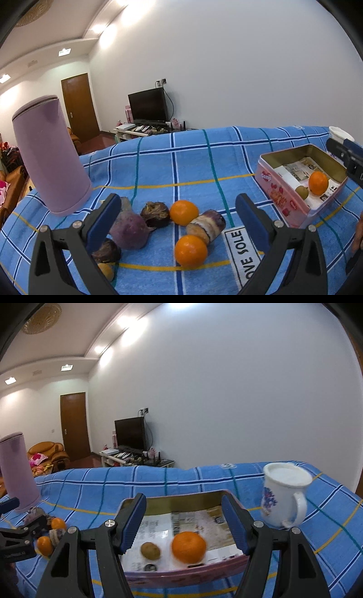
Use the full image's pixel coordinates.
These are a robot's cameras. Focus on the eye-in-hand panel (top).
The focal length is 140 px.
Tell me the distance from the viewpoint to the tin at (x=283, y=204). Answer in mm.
approx. 152 mm
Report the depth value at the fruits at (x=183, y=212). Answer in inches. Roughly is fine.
approx. 7 in
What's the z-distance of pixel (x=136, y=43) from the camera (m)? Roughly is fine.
approx. 1.55 m
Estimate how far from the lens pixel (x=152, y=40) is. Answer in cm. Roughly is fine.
approx. 138 cm
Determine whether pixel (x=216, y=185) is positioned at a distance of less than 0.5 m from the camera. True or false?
true
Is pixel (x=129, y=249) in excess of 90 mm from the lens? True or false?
true
